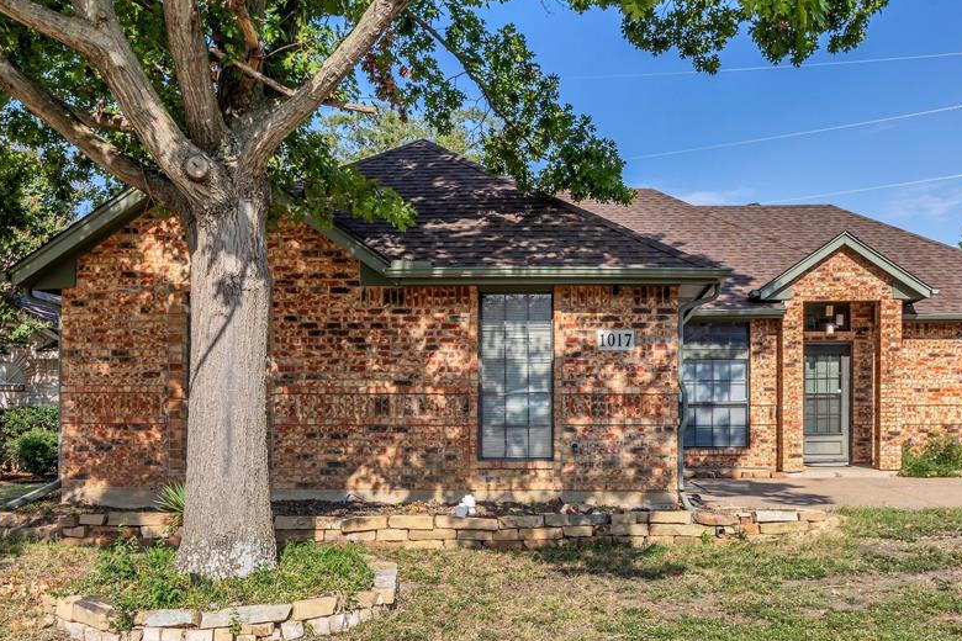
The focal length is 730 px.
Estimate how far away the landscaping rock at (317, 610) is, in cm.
528.5
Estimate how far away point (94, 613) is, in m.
5.17
